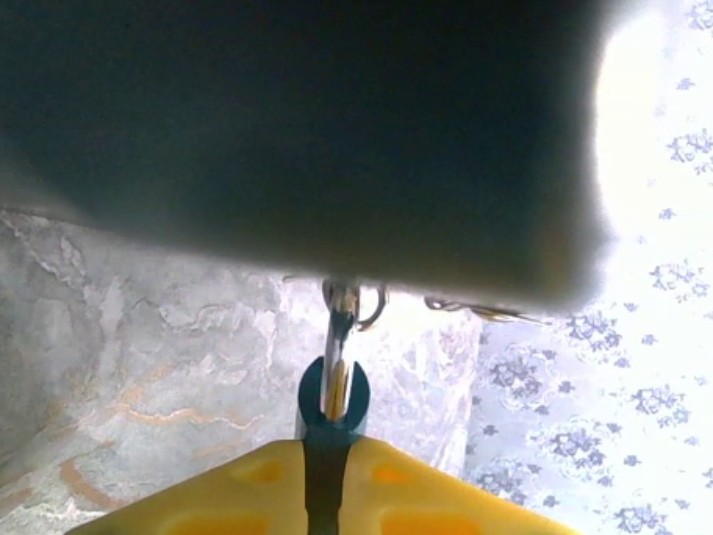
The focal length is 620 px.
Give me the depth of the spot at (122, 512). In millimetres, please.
68 mm
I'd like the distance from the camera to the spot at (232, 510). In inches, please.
2.8 in
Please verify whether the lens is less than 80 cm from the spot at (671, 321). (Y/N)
Y
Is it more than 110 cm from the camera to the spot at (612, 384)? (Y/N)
N
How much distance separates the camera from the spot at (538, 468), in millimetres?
626 mm
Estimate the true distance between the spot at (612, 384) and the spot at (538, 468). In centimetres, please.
11.1 cm
